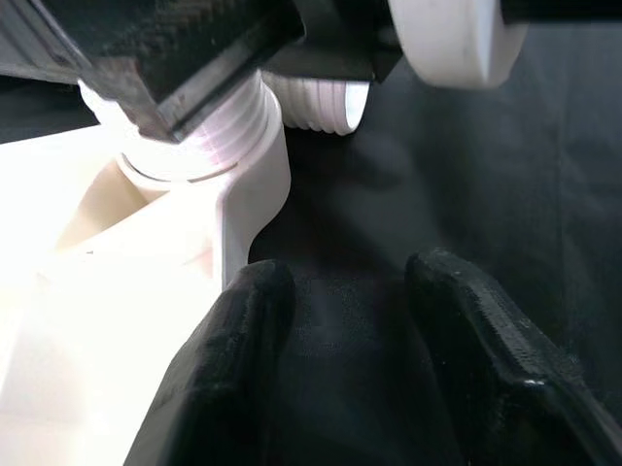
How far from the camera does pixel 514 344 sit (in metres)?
0.06

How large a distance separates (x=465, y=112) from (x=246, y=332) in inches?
4.64

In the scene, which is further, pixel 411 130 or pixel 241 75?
pixel 411 130

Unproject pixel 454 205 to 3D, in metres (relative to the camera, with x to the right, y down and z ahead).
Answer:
(0.044, -0.009, 0.125)

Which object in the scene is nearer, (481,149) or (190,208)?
(190,208)

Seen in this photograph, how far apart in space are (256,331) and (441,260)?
4.5 cm

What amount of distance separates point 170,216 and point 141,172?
15mm

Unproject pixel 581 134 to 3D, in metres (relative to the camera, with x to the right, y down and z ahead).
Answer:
(0.090, -0.033, 0.133)

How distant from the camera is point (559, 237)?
11.5 cm

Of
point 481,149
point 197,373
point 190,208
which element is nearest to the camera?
point 197,373

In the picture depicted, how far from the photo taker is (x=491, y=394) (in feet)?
0.20

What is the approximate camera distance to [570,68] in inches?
5.87

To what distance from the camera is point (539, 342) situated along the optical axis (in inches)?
2.39

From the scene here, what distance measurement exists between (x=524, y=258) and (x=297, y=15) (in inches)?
3.54

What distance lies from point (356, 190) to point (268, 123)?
0.04 metres

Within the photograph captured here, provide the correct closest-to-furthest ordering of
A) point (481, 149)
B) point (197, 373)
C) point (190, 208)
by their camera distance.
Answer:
point (197, 373) < point (190, 208) < point (481, 149)

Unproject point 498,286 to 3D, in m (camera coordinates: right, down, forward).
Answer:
(0.034, 0.010, 0.072)

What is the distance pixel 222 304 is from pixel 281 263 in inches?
1.05

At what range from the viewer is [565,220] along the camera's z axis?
118 mm

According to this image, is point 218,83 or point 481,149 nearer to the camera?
point 218,83

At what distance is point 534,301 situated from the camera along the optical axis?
0.10 metres

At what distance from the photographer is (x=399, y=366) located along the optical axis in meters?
0.10

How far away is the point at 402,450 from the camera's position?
0.09m
